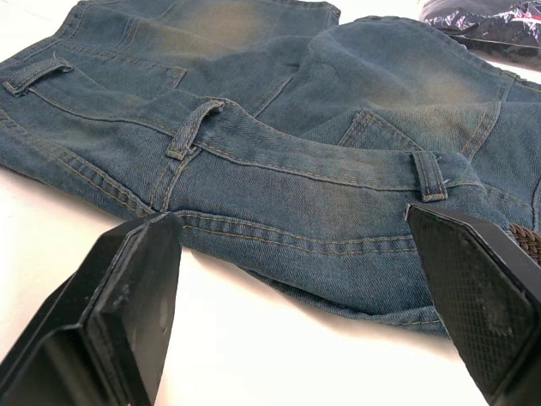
**i need the depth for point 481,269
Give it in inches. Tell me briefly.**
Point 481,269 has a depth from the camera of 2.7 in.

**In this picture, how far from the camera is point 236,321? Give it in inches. Tell me briefly.**
Seen from the camera, point 236,321 lies at a depth of 7.0 in.

**Where along the depth axis is point 84,25, counting from the camera? Give it in inches. Tell me briefly.**
Point 84,25 lies at roughly 14.1 in from the camera.

**Give me the depth of point 333,39. Give it in inches. Tell me briefly.**
The range from the camera to point 333,39 is 14.0 in.

**Judging from the image, how far is point 481,269 from point 333,39? Give it in inches. Tell me briefly.**
Going straight from point 481,269 to point 333,39 covers 13.6 in.

